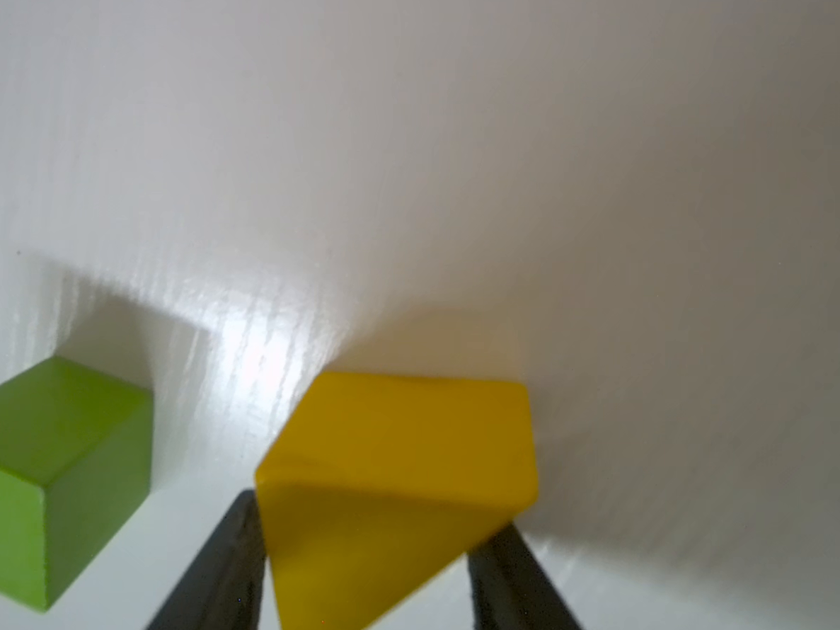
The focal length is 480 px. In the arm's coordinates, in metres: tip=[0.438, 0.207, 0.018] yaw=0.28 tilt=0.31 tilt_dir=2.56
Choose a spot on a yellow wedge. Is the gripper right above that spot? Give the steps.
Yellow wedge: pixel (403, 443)
Where the gripper would land: (359, 520)
Gap right in the picture ≈ 0.009 m
Gap up in the picture ≈ 0.023 m
Picture right, in the arm's axes = (cos(yaw), sin(yaw)) = (cos(0.28), sin(0.28)) = (0.961, 0.276)
Picture up, in the arm's axes = (-sin(yaw), cos(yaw)) = (-0.276, 0.961)
Move = gap right × picture right + gap up × picture up = 0.009 × (0.961, 0.276) + 0.023 × (-0.276, 0.961) = (0.002, 0.025) m
Goal = tip + move = (0.438, 0.207) + (0.002, 0.025) = (0.440, 0.232) m
Length of the move = √(0.002² + 0.025²) = 0.025 m
Lined up (within 0.02 m)? 0.025 ≥ 0.02, so no
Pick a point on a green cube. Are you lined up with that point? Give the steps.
Green cube: pixel (29, 478)
Where the gripper would land: (359, 520)
Gap right in the picture ≈ -0.062 m
Gap up in the picture ≈ 0.009 m
Picture right, in the arm's axes = (cos(yaw), sin(yaw)) = (cos(0.28), sin(0.28)) = (0.961, 0.276)
Picture up, in the arm's axes = (-sin(yaw), cos(yaw)) = (-0.276, 0.961)
Move = gap right × picture right + gap up × picture up = -0.062 × (0.961, 0.276) + 0.009 × (-0.276, 0.961) = (-0.062, -0.008) m
Goal = tip + move = (0.438, 0.207) + (-0.062, -0.008) = (0.376, 0.199) m
Length of the move = √((-0.062)² + (-0.008)²) = 0.063 m
Lined up (within 0.02 m)? 0.063 ≥ 0.02, so no
